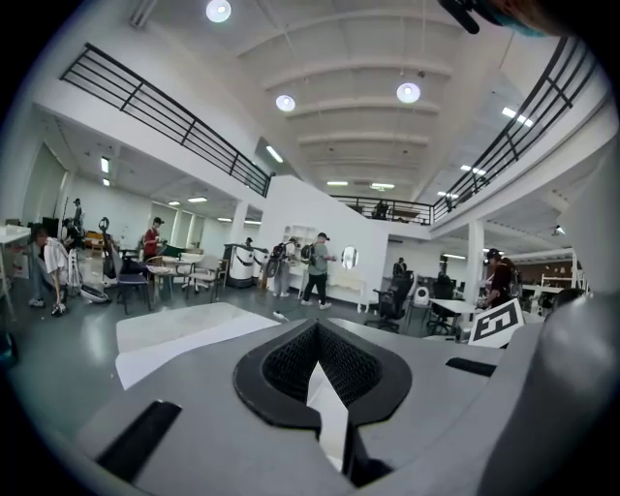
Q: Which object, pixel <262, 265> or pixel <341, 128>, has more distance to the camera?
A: Pixel <341, 128>
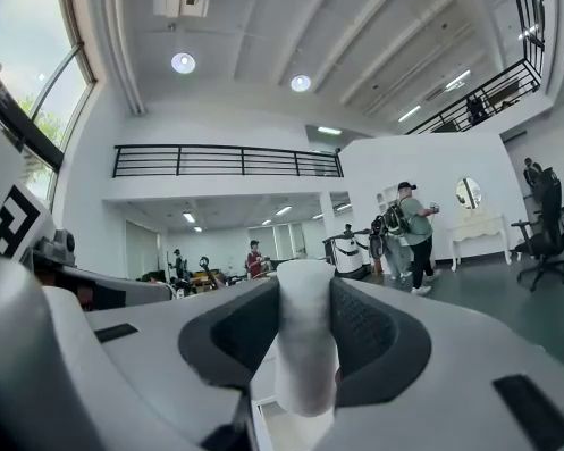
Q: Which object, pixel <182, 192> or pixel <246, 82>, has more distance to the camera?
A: Pixel <246, 82>
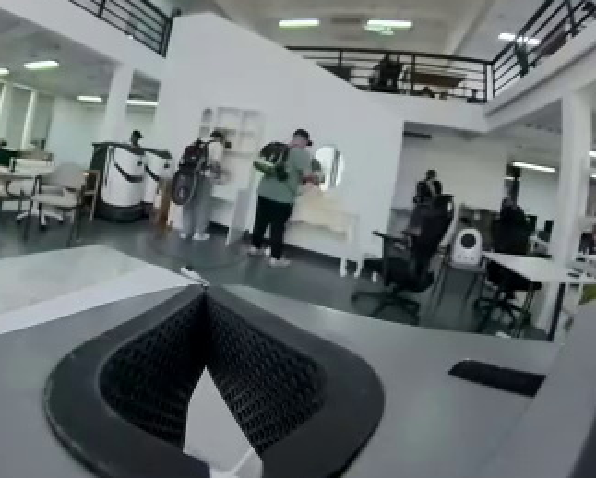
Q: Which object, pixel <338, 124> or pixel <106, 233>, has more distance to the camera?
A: Pixel <338, 124>
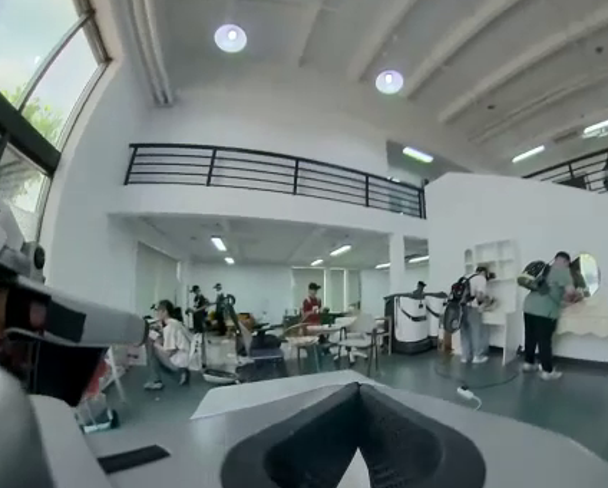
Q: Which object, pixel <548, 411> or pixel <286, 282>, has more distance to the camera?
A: Pixel <286, 282>
